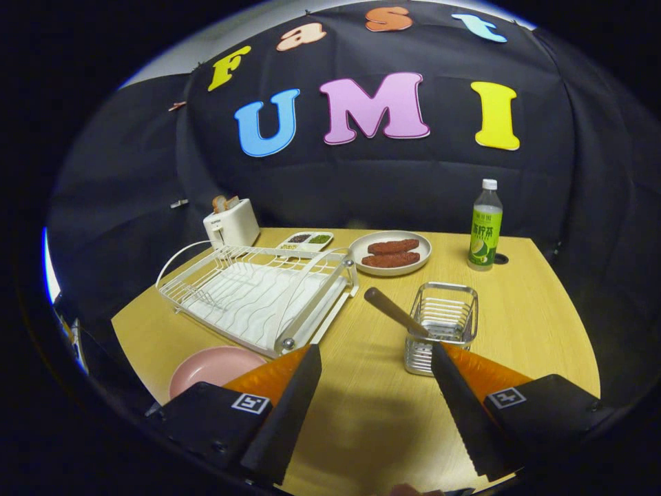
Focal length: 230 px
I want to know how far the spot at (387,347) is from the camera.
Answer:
The estimated depth of the spot at (387,347) from the camera is 28.0 cm.
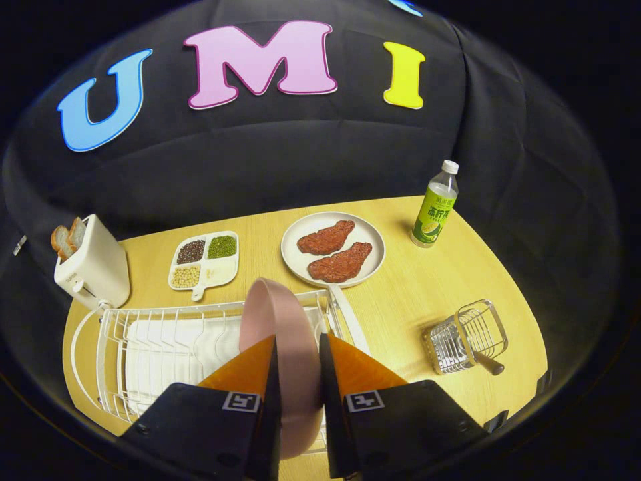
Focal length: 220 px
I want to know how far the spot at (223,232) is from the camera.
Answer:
The estimated depth of the spot at (223,232) from the camera is 44.7 cm.
